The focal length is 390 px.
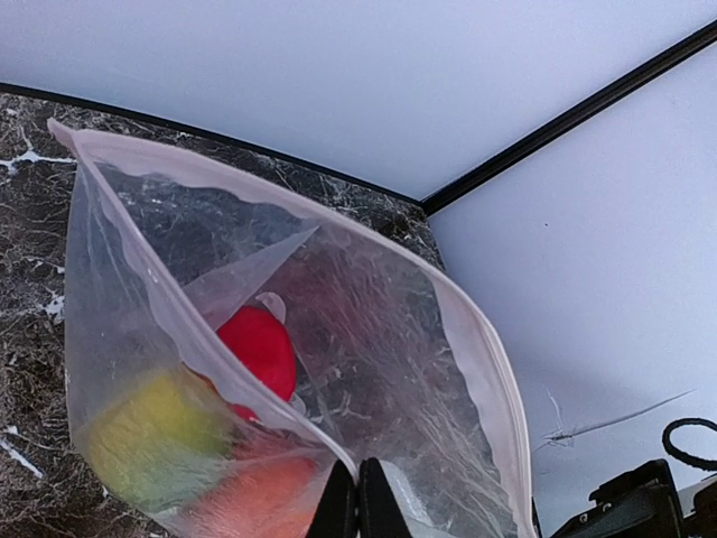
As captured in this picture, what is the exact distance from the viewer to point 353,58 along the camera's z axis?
0.462 meters

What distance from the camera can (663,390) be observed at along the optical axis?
0.531m

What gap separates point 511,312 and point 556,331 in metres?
0.106

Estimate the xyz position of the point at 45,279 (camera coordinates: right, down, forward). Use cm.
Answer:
(-26.3, 0.8, 26.1)

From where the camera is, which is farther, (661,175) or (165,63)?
(661,175)

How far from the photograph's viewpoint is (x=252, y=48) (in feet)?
1.312

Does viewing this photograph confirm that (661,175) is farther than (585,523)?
Yes

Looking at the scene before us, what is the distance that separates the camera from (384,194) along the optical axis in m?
0.757

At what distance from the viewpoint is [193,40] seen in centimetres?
36.0

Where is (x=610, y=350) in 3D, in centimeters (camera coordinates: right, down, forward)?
(50.6, 15.4, 61.6)

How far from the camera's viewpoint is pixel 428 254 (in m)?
0.774

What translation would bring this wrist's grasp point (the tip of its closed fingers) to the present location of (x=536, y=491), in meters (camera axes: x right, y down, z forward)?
(0.407, 0.429, 0.584)

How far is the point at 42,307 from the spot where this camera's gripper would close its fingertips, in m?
0.305

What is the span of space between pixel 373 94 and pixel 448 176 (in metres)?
0.352

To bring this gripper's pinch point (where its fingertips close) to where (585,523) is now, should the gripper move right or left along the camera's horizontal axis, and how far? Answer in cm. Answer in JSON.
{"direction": "right", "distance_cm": 12.6}

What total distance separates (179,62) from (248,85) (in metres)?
0.100

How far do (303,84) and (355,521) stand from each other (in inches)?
20.27

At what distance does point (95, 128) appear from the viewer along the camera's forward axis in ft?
1.146

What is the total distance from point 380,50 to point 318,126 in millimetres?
157

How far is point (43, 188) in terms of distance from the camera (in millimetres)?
284

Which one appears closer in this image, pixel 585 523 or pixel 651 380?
pixel 585 523

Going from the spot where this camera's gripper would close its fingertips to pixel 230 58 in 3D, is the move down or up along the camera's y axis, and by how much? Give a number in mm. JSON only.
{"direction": "up", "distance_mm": 310}

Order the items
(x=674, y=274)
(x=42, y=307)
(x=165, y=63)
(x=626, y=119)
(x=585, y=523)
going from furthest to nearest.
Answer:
(x=626, y=119)
(x=674, y=274)
(x=165, y=63)
(x=42, y=307)
(x=585, y=523)

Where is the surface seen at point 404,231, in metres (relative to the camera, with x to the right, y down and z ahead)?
(0.110, -0.076, 0.743)

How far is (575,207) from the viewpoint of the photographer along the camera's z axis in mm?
685

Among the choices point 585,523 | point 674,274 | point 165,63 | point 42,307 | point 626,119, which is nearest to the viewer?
point 585,523

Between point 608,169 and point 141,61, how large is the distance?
817 mm
